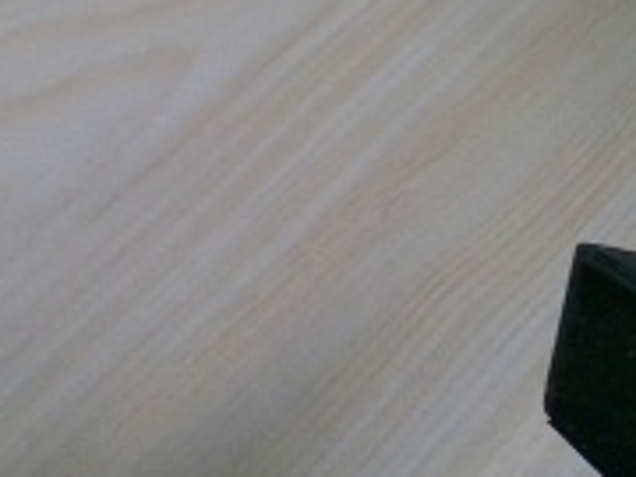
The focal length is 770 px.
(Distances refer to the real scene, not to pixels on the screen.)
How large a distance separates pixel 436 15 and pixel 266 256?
90 millimetres

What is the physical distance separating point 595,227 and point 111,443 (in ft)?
0.409

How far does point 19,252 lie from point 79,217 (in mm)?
15

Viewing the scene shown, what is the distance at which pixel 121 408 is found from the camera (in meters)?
0.137

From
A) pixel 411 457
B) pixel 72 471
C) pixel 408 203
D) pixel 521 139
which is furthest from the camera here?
pixel 521 139

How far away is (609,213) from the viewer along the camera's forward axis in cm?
19.9

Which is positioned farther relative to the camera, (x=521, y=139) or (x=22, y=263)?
(x=521, y=139)

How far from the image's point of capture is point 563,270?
0.187 metres

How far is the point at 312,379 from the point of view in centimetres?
15.3

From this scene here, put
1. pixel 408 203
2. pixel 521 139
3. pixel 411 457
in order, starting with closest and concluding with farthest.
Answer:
1. pixel 411 457
2. pixel 408 203
3. pixel 521 139

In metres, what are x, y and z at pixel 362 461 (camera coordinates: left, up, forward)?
(-0.008, -0.042, 0.149)

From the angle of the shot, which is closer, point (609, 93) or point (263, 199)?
point (263, 199)

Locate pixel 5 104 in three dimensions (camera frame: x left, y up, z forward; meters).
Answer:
(0.067, 0.029, 0.158)

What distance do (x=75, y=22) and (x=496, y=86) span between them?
0.346 ft

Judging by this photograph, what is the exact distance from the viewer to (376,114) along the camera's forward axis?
0.191 meters

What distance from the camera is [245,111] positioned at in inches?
7.02

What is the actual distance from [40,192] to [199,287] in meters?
0.038

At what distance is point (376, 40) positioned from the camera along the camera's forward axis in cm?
20.2

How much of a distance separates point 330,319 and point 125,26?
0.084 metres

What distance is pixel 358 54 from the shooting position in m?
0.198

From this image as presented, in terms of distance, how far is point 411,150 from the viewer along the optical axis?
18.9 centimetres

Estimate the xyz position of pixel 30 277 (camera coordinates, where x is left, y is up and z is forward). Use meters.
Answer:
(0.056, -0.007, 0.142)

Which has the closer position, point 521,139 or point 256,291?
point 256,291
